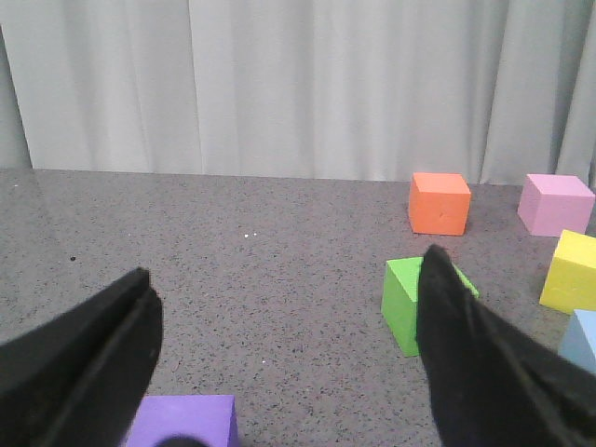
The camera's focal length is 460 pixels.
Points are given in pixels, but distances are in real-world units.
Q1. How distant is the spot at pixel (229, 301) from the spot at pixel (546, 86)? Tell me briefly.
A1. Close to 52.1 centimeters.

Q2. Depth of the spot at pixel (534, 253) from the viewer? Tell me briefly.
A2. That's 54.8 centimeters.

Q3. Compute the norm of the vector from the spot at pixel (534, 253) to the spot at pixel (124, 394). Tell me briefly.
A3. 55.7 centimeters or so.

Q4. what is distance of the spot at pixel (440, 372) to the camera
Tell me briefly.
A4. The depth is 9.9 centimeters.

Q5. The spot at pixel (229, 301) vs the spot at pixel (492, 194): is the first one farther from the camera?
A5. no

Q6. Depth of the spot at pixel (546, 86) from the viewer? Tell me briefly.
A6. I'd say 64.1 centimeters.

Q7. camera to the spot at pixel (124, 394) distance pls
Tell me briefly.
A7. About 8.9 centimeters.

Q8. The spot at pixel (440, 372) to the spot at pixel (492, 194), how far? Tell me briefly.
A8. My estimate is 64.8 centimeters.

